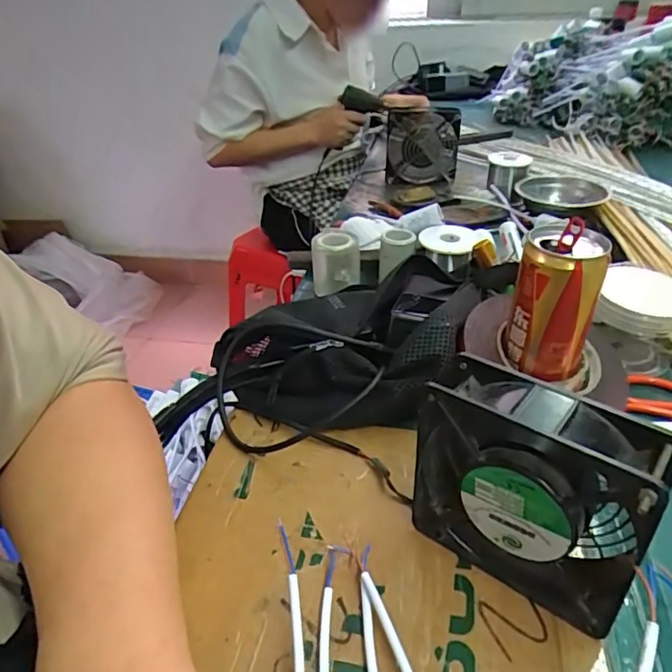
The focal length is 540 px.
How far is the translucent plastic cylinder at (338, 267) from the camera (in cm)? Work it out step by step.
Opposite edges: (331, 229), (331, 294)
Physical size ~ 7.2 cm
Size in the image = 294 - 229 = 65 px
Depth = focal length * physical size / size in the image = 540 * 7.2 / 65 = 59.8 cm
